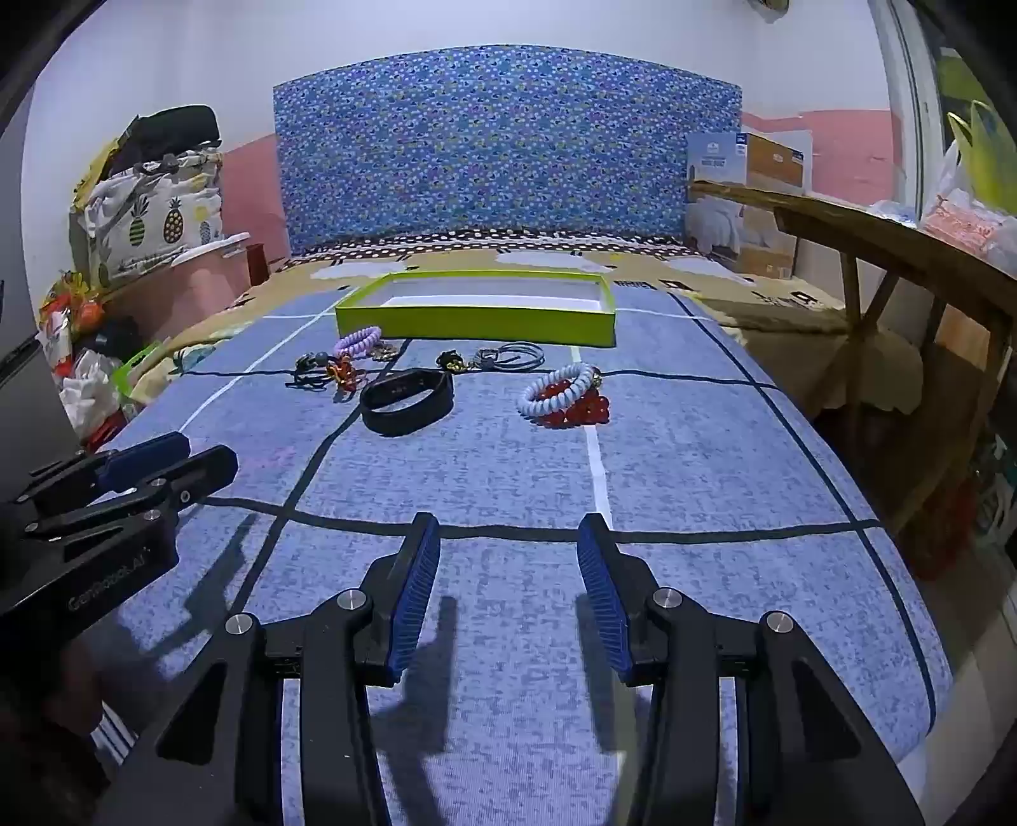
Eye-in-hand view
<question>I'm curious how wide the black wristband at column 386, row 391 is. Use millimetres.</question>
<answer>~62 millimetres</answer>
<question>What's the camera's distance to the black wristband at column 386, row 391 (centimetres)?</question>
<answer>~26.5 centimetres</answer>
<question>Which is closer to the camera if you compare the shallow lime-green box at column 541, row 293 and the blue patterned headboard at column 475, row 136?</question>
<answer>The shallow lime-green box</answer>
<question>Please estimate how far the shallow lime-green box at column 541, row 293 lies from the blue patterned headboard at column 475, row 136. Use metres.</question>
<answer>~1.190 metres</answer>
